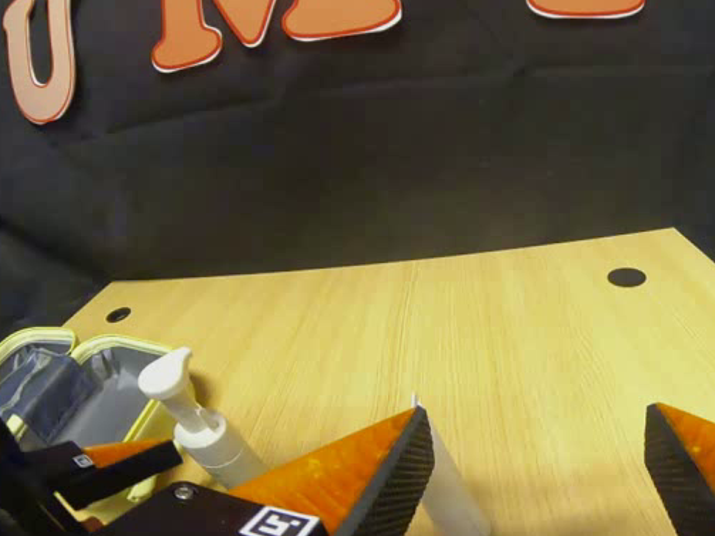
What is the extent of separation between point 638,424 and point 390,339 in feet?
1.034

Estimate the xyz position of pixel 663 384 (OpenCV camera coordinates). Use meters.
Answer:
(0.281, 0.141, 0.358)

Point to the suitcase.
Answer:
(41, 373)

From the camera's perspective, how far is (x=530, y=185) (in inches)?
24.41

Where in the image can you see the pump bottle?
(198, 422)

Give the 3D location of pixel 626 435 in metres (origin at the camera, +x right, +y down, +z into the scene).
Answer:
(0.215, 0.176, 0.323)

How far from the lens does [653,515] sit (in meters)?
0.242

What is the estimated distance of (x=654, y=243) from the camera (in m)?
0.602

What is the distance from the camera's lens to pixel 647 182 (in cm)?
58.3

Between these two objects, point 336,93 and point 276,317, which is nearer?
point 336,93

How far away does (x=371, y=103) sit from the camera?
0.578m

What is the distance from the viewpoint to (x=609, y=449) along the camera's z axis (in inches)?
12.49

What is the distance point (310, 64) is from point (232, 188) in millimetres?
252

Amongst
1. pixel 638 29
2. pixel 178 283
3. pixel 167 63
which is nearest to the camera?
pixel 638 29

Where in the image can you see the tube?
(451, 501)

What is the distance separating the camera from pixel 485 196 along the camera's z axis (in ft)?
2.116

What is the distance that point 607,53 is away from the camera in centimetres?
47.1

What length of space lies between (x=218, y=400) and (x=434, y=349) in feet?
0.912

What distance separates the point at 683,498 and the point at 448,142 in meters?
0.583

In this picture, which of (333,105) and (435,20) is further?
(333,105)
